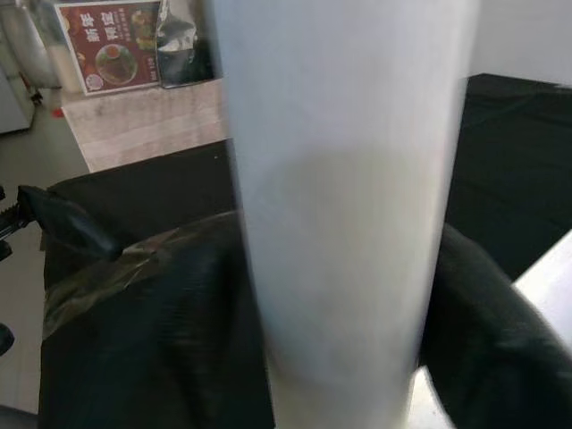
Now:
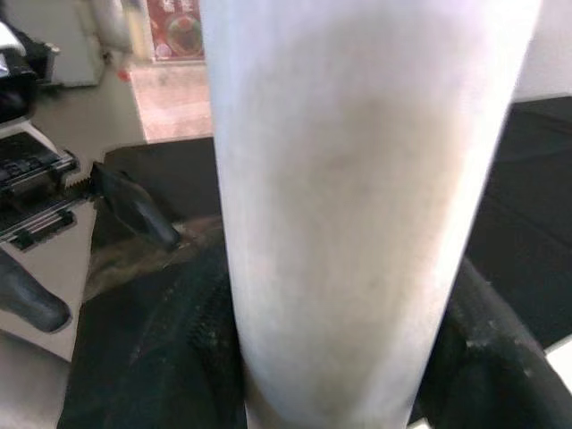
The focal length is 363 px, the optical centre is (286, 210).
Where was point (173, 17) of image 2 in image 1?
[99, 46]
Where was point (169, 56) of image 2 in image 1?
[101, 86]
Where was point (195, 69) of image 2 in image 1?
[130, 95]
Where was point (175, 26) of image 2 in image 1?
[103, 55]
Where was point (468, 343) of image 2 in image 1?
moved
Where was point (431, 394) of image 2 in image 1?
on the gripper
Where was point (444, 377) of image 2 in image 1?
on the gripper
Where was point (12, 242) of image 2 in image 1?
out of view
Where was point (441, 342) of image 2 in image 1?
on the gripper
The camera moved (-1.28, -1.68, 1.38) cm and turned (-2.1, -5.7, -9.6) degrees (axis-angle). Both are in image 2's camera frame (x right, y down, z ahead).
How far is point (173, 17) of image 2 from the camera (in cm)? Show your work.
In image 1: (99, 46)
Lens distortion: small
With the camera's turn undone = (99, 46) rotated by (2.1, 5.7, 9.6) degrees = (169, 11)
Parallax in y = 11 - 17 = -6 px, too small to triangulate
Depth ≈ 69.9 cm
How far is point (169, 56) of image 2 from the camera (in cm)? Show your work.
In image 1: (101, 86)
Lens distortion: small
With the camera's turn undone = (101, 86) rotated by (2.1, 5.7, 9.6) degrees = (165, 51)
Parallax in y = 51 - 56 = -5 px, too small to triangulate
Depth ≈ 73.1 cm
